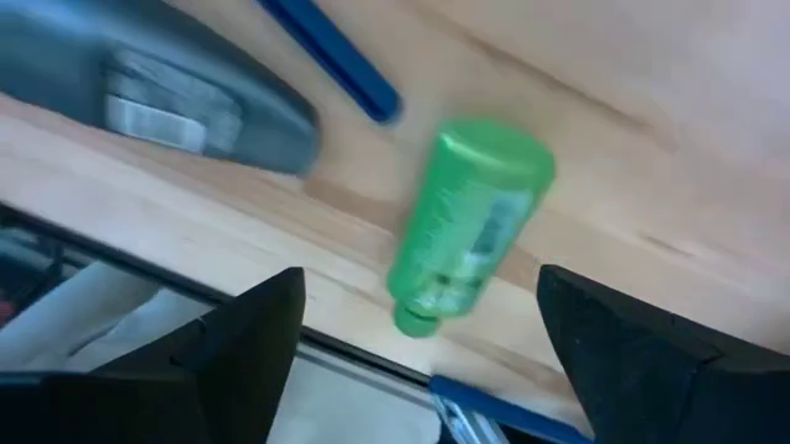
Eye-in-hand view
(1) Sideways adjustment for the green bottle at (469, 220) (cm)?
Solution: 1.4 cm to the right
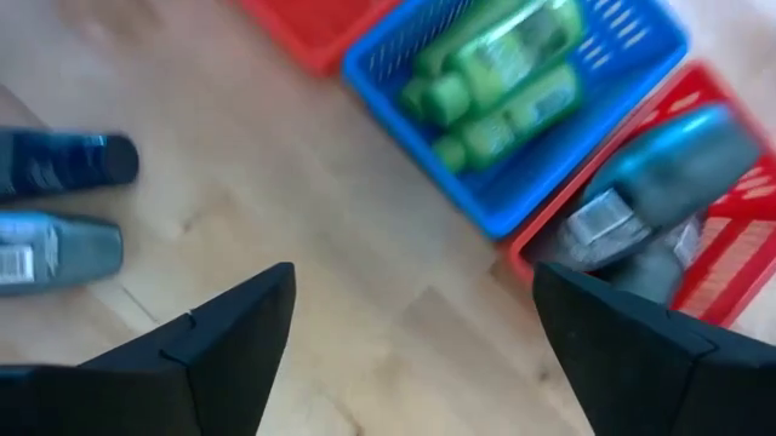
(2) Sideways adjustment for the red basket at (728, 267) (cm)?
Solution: 18.5 cm to the right
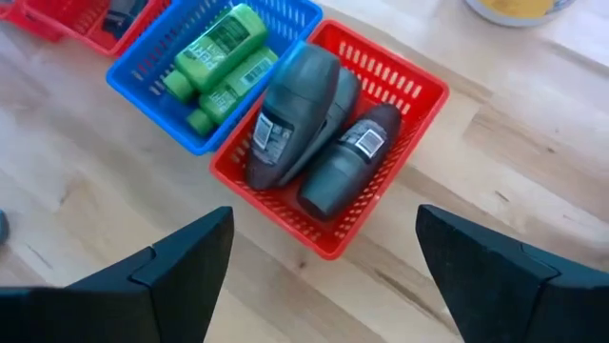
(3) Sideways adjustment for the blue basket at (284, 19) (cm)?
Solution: 2.8 cm to the left
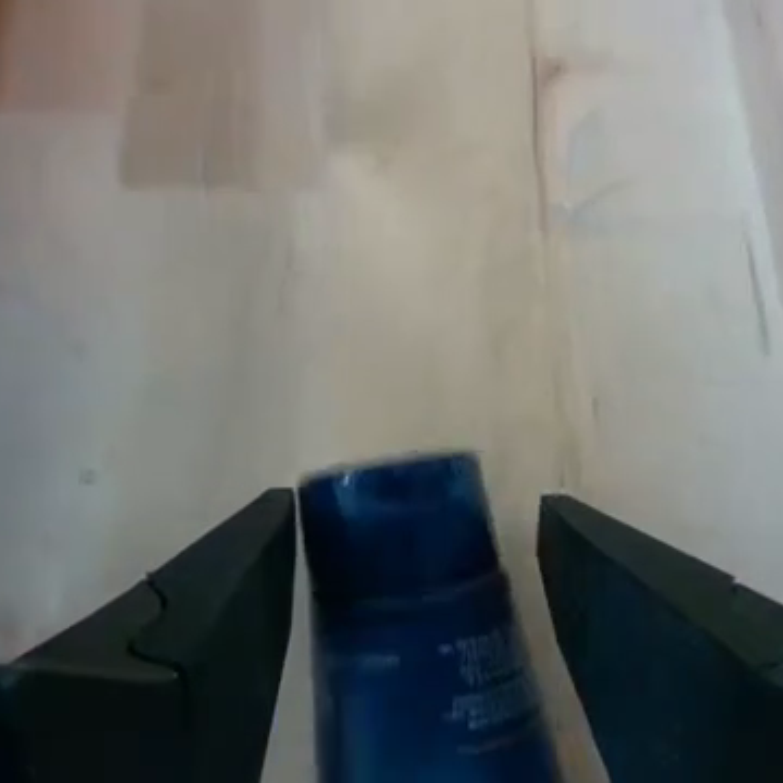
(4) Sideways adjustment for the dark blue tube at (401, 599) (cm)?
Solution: 0.4 cm to the left
